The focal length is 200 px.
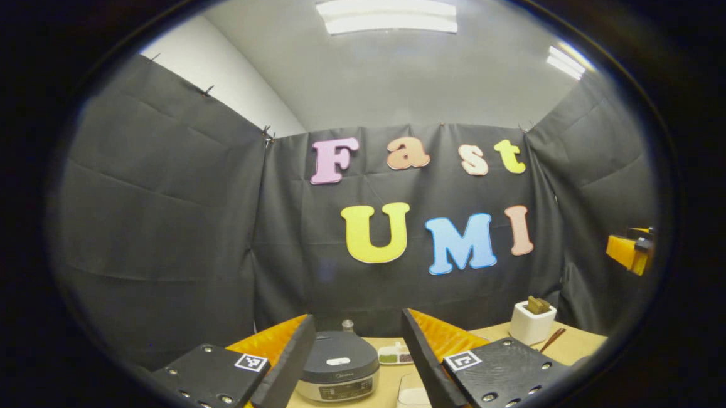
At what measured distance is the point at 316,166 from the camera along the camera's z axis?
127.0cm

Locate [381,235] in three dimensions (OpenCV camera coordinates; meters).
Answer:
(0.098, 0.188, 1.024)

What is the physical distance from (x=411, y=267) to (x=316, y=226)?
577 millimetres

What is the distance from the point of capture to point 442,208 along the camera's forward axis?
3.380 ft

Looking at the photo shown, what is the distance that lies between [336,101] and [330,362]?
3.20m

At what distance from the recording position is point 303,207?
116.0 cm

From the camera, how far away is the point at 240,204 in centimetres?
105.7

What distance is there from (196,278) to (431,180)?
1.37 meters

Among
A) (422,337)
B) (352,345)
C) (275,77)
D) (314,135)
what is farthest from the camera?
(275,77)

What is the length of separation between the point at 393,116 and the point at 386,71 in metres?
0.88

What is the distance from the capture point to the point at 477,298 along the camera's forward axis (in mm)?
823

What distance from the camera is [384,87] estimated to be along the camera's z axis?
230.1 cm

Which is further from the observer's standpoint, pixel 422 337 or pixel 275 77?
pixel 275 77

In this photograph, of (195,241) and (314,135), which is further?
(314,135)

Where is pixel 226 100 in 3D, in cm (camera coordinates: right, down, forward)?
(-137.8, -123.6, 143.4)

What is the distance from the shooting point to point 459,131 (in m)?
1.23

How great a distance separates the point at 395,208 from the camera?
3.479 feet
